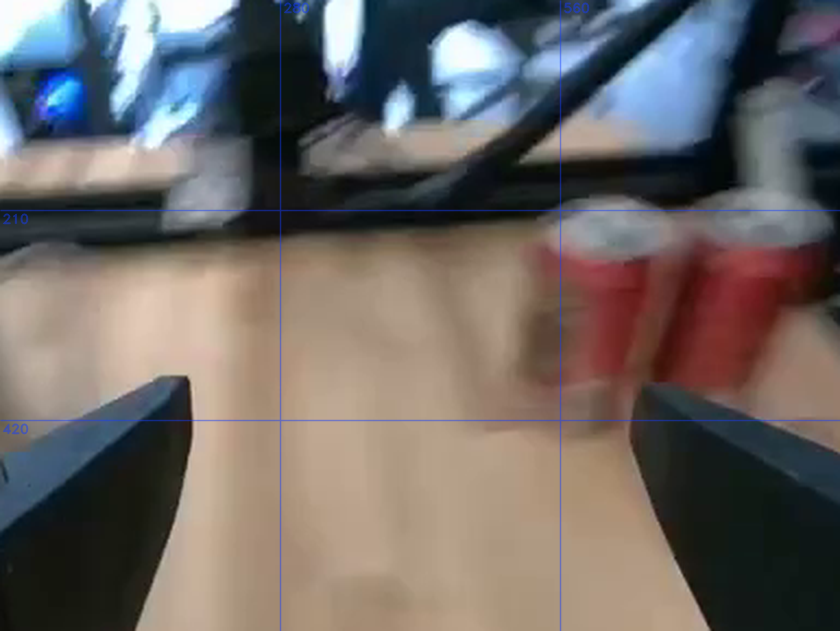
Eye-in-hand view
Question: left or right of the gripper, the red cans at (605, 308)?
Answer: Right.

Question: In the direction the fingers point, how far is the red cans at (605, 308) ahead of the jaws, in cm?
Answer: 22.4cm.

